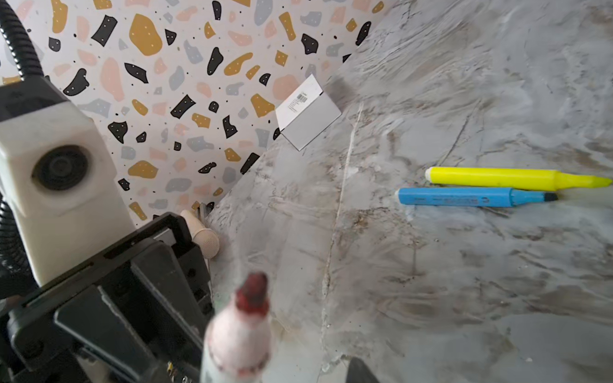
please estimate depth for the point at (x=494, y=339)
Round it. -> 9 inches
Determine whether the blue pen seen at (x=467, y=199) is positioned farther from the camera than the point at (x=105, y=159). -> yes
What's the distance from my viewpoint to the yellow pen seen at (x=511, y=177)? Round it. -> 11 inches
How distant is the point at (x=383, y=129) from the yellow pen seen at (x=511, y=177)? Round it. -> 7 inches
